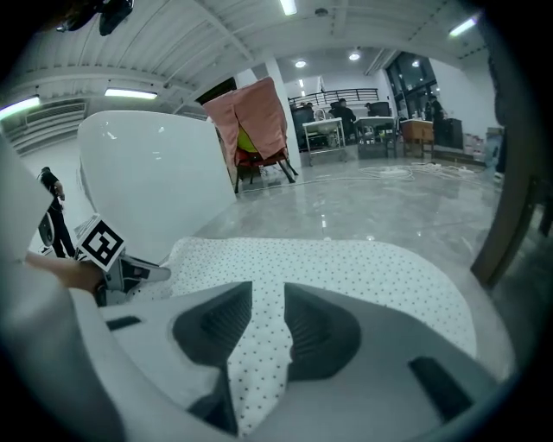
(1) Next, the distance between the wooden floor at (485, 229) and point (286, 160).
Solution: There isn't a wooden floor in this view.
(2) What's the camera's distance to the chair at (255, 116)?
Solution: 32.9 inches.
(3) Estimate the camera's range to point (264, 146).
Solution: 37.7 inches.
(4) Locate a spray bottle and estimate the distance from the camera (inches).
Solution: I can't see the spray bottle here.
(5) Find the distance between point (242, 135) and the camera.
Solution: 39.2 inches.
